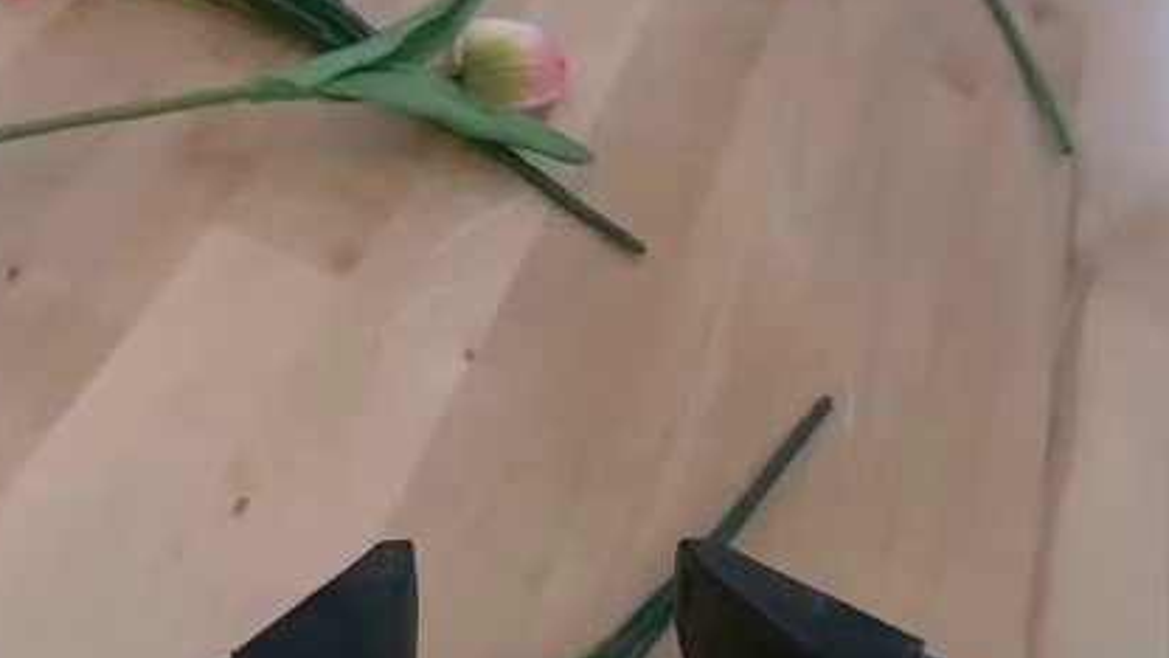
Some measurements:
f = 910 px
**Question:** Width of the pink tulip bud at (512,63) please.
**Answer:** 4.1 centimetres

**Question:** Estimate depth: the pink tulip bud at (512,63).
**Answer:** 31.3 centimetres

